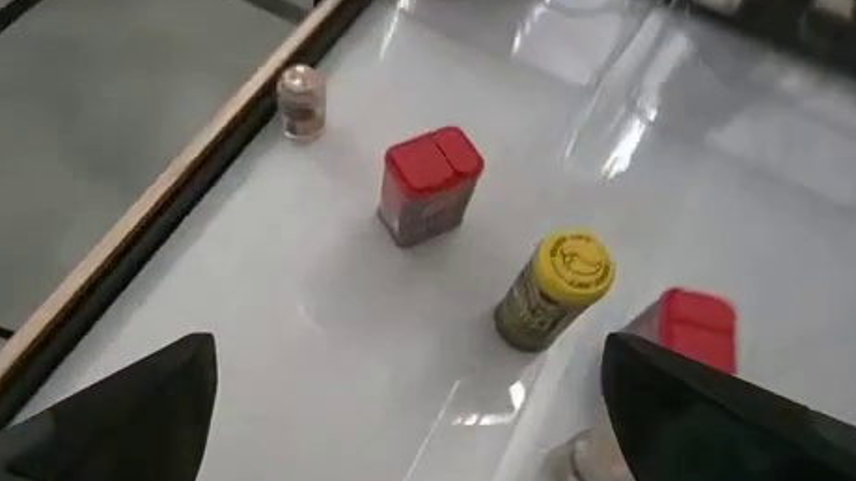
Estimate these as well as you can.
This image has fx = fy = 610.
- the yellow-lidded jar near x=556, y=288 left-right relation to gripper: right
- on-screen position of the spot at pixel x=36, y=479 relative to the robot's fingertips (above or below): below
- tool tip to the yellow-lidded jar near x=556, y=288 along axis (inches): 9.8
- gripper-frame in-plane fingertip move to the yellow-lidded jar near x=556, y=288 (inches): right by 4.3 / down by 3.5
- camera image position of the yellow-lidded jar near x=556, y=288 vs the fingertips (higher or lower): higher
